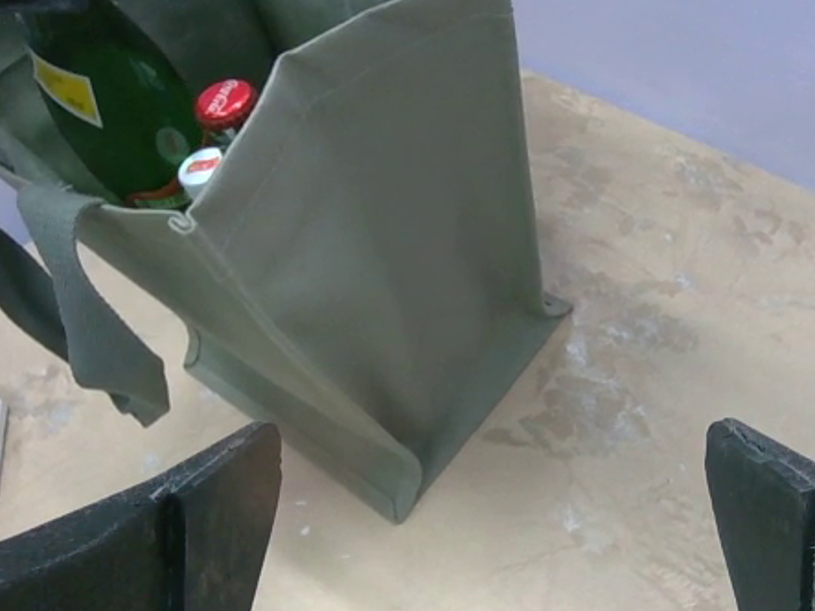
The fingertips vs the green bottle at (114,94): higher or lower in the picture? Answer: In the picture, the fingertips appear lower than the green bottle at (114,94).
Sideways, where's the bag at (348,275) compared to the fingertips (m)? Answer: Around 0.074 metres left.
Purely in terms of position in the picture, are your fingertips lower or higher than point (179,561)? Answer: In the picture, the fingertips appear higher than point (179,561).
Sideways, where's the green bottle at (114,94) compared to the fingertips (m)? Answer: Around 0.192 metres left.
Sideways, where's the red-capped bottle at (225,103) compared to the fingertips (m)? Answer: Around 0.116 metres left.
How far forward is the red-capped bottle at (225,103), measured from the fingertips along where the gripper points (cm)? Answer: I'd say 19.7 centimetres.
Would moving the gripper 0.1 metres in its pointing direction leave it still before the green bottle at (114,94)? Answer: yes
